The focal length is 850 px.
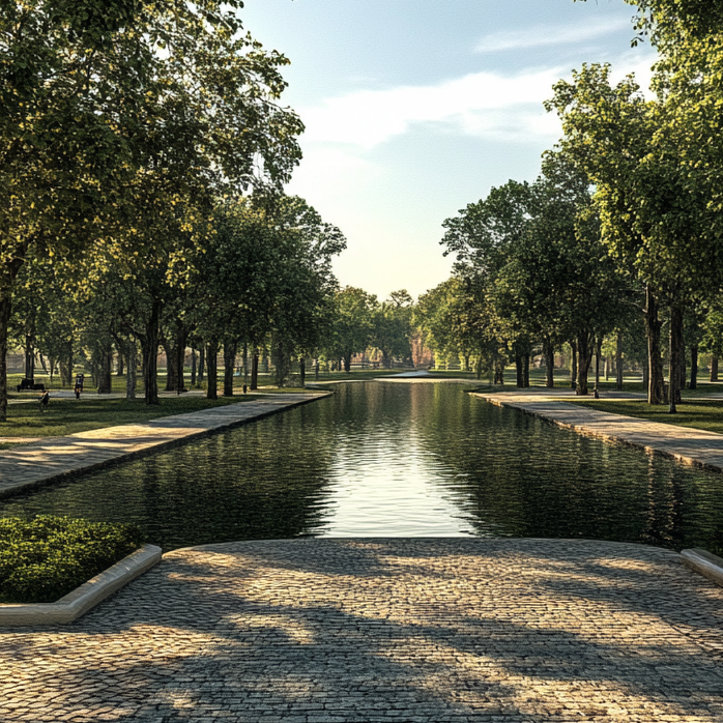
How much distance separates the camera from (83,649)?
6.71 m

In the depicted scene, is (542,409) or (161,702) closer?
(161,702)

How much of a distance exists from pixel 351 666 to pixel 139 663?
1594mm

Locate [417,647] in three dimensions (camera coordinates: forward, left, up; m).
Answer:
(6.59, -0.44, -2.25)

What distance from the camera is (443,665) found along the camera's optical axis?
617 centimetres

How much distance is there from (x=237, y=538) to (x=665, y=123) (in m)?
17.7

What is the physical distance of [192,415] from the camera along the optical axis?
34.6 meters

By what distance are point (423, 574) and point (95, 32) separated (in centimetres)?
848

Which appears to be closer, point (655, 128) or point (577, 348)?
point (655, 128)

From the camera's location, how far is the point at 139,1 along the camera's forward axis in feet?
42.3

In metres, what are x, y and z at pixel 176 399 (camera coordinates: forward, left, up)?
(48.67, 10.50, -2.17)

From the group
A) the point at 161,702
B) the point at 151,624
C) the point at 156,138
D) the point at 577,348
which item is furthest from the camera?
the point at 577,348

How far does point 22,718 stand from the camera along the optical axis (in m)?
5.30

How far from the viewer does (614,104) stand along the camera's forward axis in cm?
2986

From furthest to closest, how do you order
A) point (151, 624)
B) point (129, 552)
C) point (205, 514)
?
point (205, 514)
point (129, 552)
point (151, 624)

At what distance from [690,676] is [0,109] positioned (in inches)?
495

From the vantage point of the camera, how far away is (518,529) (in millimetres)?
11896

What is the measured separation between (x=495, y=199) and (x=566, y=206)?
16.5m

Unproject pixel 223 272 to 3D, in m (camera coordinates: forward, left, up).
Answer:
(42.08, 6.78, 4.35)

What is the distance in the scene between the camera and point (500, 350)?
221 feet

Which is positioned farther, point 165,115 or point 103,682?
point 165,115

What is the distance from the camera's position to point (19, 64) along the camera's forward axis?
1288 centimetres

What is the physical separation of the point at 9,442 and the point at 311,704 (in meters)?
20.7
